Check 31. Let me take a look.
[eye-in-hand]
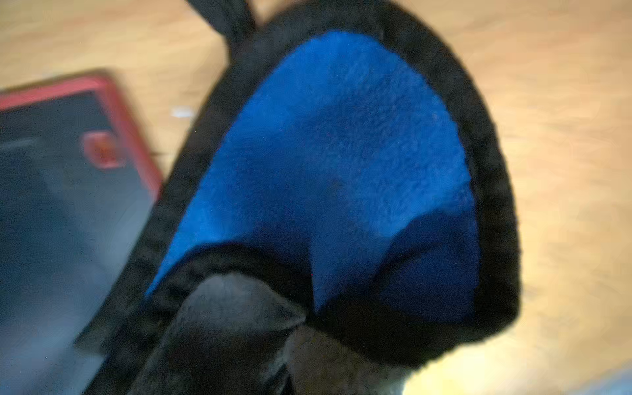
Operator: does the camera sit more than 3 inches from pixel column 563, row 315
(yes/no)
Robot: yes
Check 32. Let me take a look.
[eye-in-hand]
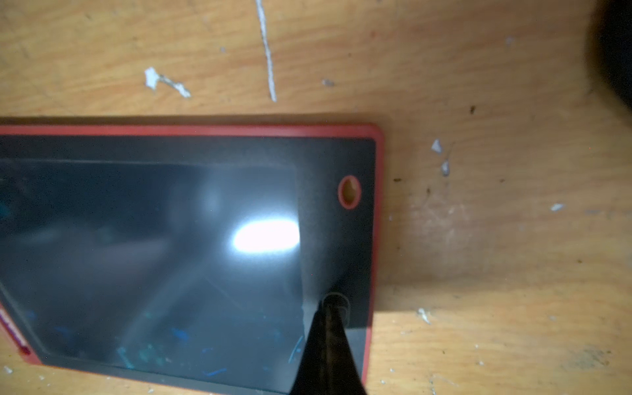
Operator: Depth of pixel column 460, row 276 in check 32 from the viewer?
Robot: 3.4 inches
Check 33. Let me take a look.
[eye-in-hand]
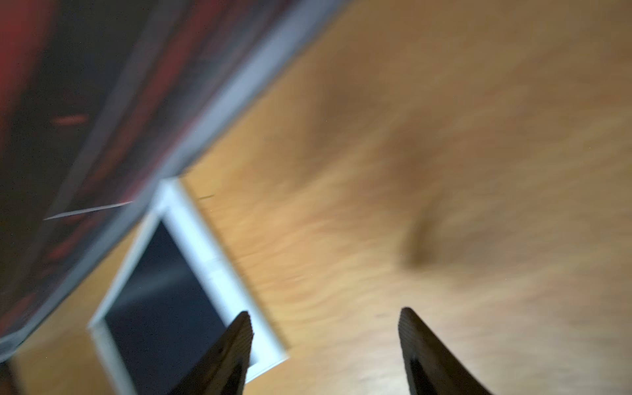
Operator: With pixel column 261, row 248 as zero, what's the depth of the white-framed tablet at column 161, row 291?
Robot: 2.2 inches
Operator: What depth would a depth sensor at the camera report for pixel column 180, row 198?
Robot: 7.4 inches
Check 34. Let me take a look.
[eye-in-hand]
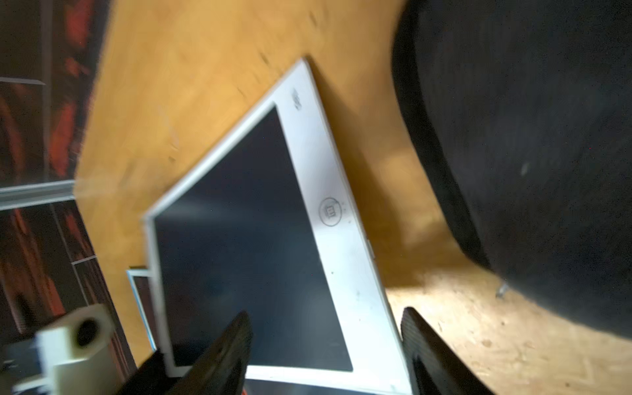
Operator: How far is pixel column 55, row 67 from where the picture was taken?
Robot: 12.8 inches
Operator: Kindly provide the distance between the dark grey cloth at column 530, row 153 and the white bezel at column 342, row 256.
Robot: 3.2 inches
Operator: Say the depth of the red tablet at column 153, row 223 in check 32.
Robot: 3.5 inches
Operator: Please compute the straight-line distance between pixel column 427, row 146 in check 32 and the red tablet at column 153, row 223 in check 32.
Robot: 4.2 inches
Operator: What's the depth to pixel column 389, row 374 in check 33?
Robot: 4.9 inches
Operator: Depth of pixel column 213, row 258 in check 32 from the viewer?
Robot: 3.6 inches
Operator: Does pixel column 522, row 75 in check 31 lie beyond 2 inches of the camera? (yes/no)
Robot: yes
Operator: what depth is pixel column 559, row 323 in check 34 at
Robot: 3.3 inches
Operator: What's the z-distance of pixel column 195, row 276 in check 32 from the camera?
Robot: 3.8 inches
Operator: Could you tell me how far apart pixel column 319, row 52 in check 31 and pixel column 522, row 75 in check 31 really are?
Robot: 3.7 inches
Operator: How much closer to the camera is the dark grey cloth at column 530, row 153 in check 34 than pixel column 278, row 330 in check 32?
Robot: 1.2 inches
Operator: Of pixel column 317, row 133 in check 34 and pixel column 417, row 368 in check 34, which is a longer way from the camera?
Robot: pixel column 317, row 133 in check 34
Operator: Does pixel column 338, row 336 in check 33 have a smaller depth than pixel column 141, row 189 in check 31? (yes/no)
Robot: no
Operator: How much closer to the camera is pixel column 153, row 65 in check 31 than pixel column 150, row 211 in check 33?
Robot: 5.2 inches
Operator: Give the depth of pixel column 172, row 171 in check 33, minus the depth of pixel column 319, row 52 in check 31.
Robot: 4.5 inches
